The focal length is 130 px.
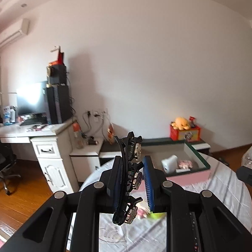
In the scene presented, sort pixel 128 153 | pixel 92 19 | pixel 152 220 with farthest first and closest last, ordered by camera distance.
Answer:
pixel 92 19
pixel 152 220
pixel 128 153

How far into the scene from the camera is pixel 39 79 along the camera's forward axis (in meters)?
1.33

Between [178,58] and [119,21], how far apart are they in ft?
2.74

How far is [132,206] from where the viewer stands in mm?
90

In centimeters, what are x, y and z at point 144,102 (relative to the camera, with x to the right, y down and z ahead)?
(20.7, -26.3, 143.5)

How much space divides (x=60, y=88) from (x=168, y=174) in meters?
1.18

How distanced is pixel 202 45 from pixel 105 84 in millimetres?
1345

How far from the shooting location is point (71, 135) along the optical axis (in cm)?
123.8

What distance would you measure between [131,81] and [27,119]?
4.765 feet

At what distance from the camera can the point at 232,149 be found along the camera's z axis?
1.64 m

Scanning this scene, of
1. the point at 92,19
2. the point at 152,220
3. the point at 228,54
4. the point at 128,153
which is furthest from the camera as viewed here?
the point at 228,54

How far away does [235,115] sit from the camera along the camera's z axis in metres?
1.48

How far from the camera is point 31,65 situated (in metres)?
1.27

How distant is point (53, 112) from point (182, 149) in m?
1.12

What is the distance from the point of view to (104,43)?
1.25 metres

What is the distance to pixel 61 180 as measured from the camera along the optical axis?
1083 millimetres

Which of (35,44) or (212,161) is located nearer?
(212,161)

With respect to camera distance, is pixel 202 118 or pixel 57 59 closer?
pixel 57 59

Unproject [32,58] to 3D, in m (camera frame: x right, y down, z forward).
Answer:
(-1.277, -0.900, 1.249)

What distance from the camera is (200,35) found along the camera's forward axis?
119.9 centimetres

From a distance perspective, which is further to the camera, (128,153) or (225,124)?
(225,124)

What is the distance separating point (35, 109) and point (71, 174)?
0.87 metres

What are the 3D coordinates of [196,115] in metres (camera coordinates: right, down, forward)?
(0.888, -0.129, 1.480)
